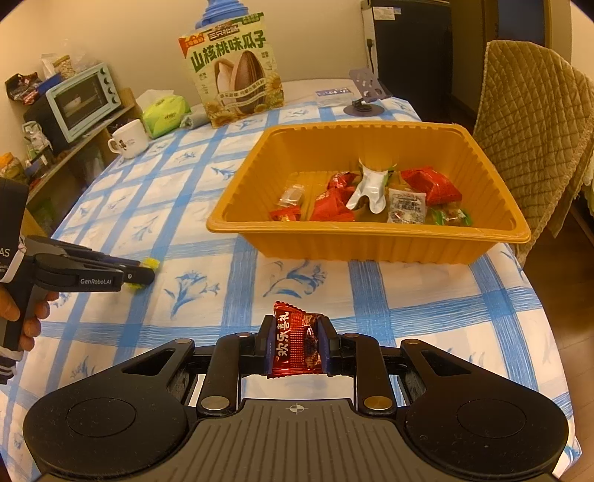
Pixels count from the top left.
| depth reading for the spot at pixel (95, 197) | 500 mm |
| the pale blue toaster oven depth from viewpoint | 901 mm |
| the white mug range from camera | 560 mm |
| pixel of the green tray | not in view |
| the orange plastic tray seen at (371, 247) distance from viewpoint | 231 mm |
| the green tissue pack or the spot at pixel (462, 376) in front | the spot at pixel (462, 376) |
